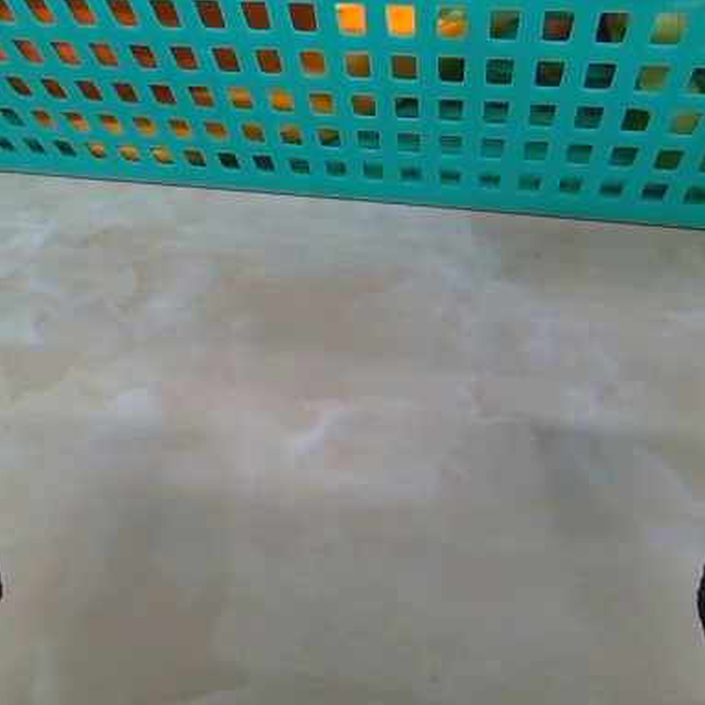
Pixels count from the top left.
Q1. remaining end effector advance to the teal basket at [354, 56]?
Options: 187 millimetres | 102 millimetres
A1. 102 millimetres

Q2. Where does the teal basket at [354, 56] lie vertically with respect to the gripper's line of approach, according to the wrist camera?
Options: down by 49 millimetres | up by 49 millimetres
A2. up by 49 millimetres

